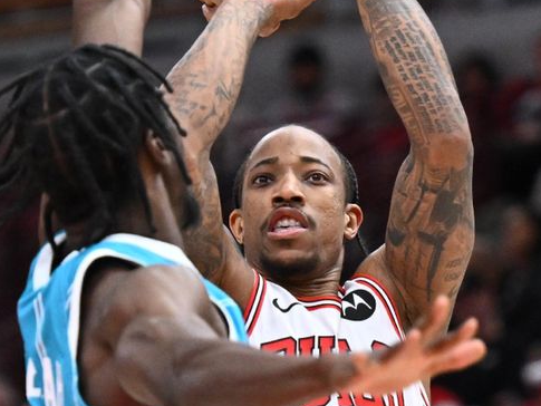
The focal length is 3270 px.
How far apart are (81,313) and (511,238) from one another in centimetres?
1377

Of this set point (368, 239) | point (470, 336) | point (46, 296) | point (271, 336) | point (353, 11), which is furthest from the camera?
point (353, 11)

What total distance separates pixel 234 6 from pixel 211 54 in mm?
221

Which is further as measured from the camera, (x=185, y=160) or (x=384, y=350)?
(x=185, y=160)

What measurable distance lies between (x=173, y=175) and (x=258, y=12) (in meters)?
2.11

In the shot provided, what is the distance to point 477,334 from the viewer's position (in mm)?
17520

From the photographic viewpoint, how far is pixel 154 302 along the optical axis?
18.2 feet

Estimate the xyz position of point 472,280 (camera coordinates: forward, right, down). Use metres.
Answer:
(19.21, 1.19, 0.46)

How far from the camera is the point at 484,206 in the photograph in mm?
21873

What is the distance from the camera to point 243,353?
536 cm

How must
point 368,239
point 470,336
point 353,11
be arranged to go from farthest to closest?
1. point 353,11
2. point 368,239
3. point 470,336

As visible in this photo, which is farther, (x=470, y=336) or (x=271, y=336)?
(x=271, y=336)

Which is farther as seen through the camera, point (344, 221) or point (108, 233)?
point (344, 221)

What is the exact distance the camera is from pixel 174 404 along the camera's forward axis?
5.34m

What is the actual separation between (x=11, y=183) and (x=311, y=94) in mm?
17577

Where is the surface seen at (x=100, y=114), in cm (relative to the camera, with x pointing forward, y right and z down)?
(597, -31, -16)

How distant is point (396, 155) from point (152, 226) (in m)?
16.2

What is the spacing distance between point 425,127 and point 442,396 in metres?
8.84

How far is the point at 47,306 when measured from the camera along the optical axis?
19.9 ft

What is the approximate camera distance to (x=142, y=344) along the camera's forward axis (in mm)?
5395

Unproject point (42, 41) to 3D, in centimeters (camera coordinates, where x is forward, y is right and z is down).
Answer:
(2936, -204, -144)

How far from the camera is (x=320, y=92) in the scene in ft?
78.8

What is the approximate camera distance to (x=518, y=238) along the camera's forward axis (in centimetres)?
1940
